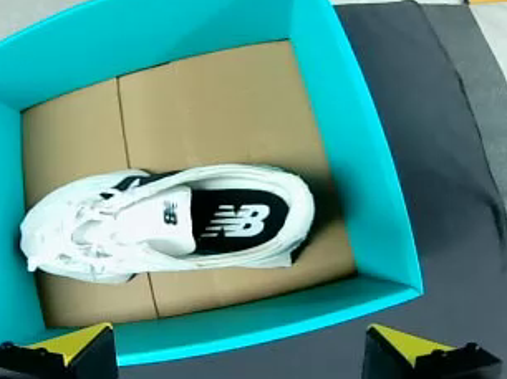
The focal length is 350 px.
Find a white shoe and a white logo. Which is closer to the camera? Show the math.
White shoe: at (106, 227), depth ≈ 27.1 cm
White logo: at (242, 222), depth ≈ 30.6 cm
Compare the depths: 27.1 < 30.6
Closer to the camera: white shoe
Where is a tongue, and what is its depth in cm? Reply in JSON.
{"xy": [158, 222], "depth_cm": 26.3}
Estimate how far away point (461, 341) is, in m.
0.331
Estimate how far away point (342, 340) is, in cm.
33.9
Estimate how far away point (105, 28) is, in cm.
28.6
